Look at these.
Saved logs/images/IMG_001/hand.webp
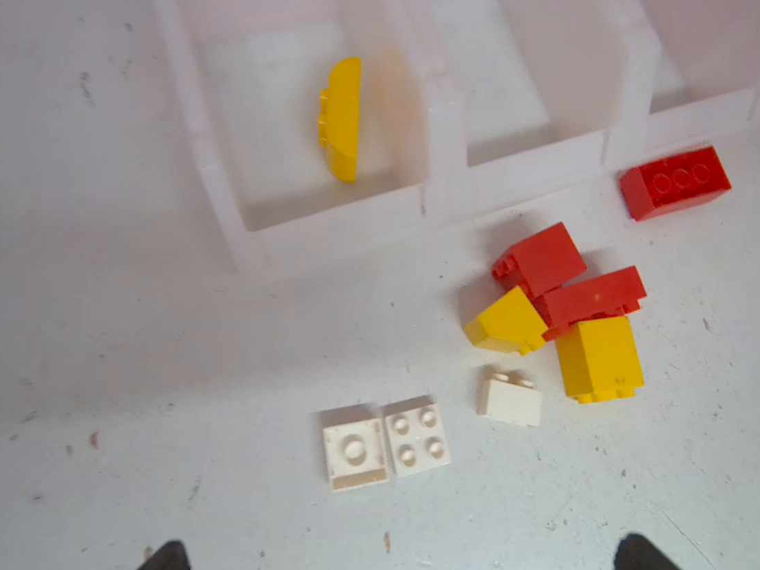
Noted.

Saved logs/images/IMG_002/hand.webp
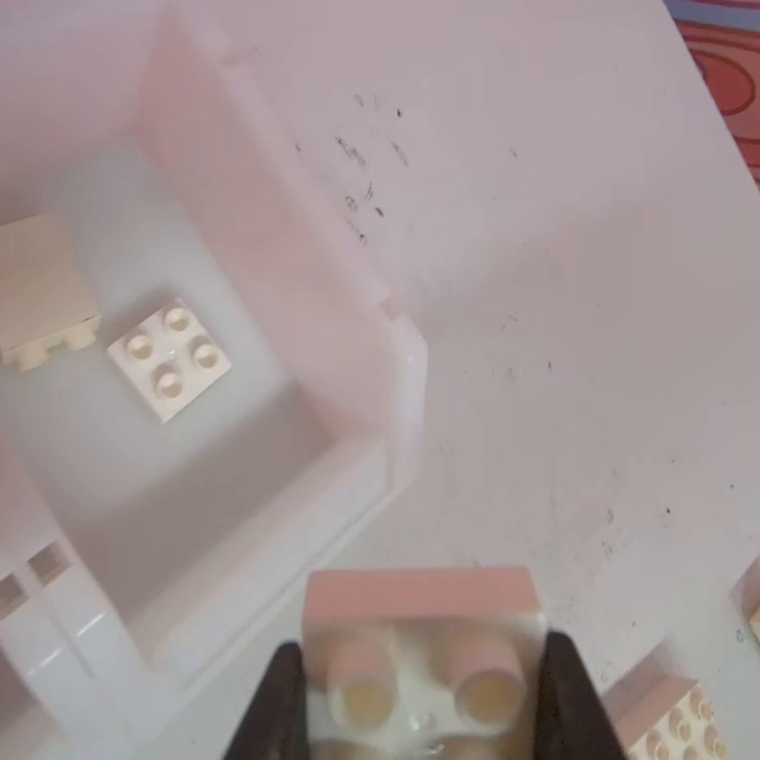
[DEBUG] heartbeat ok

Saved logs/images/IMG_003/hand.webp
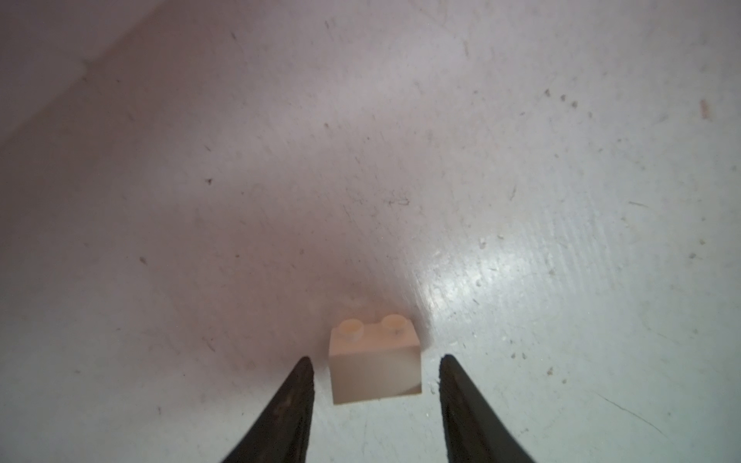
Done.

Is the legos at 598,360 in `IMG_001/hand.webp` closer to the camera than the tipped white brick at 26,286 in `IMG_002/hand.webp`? no
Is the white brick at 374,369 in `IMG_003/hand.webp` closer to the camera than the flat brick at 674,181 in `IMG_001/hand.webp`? yes
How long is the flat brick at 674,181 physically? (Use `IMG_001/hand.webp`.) roughly 7.1 cm
